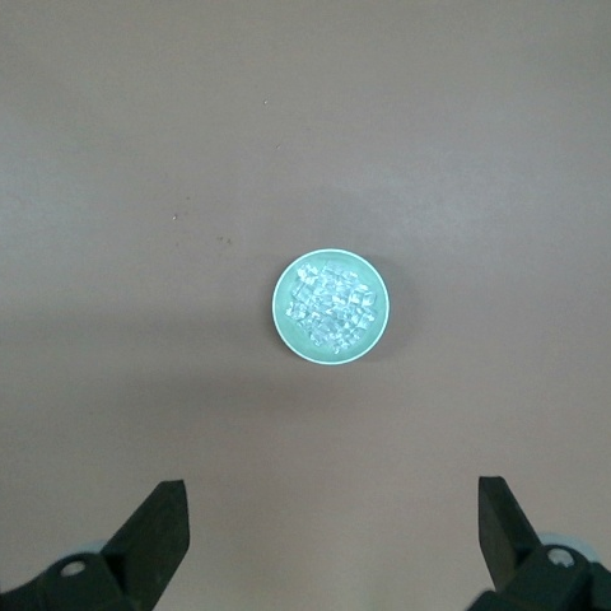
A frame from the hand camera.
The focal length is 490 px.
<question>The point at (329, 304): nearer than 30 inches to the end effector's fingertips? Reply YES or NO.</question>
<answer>YES</answer>
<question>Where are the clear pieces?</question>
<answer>The clear pieces are in the round mint-green dish.</answer>
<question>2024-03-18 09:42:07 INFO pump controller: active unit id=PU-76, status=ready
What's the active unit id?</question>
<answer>PU-76</answer>
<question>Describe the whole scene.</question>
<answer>A round mint-green dish holding many small clear pieces sits near the middle of a plain grey-beige surface. A few tiny specks lie on the surface beyond it. Two dark gripper fingers reach in from the bottom corners.</answer>
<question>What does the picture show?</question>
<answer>A gripper's view of a small mint-green dish filled with clear, shiny pieces on a plain greyish surface.</answer>
